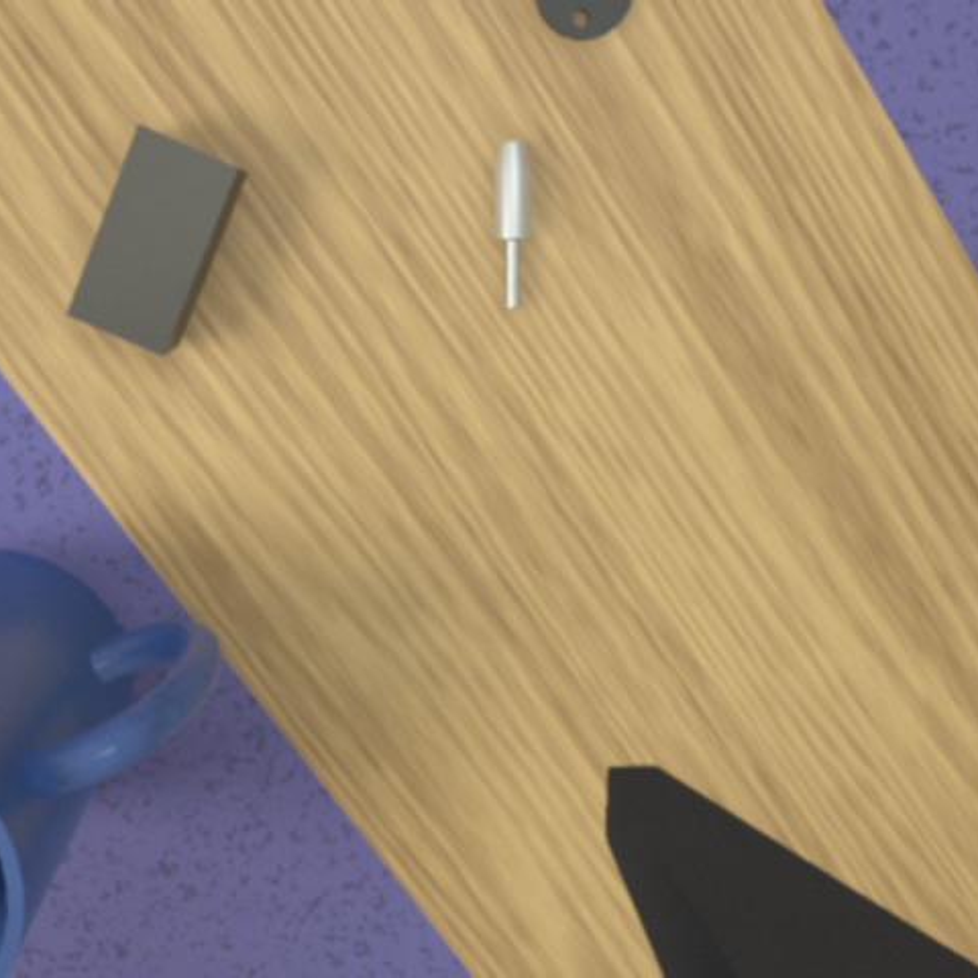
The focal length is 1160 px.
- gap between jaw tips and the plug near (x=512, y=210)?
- 174 millimeters from the fingertips.
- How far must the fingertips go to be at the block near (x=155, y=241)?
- My estimate: 154 millimeters.
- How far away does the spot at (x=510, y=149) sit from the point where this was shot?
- The camera is 286 millimeters from the spot at (x=510, y=149).
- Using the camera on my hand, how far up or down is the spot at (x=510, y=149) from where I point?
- Moving 105 millimeters up aligns it.
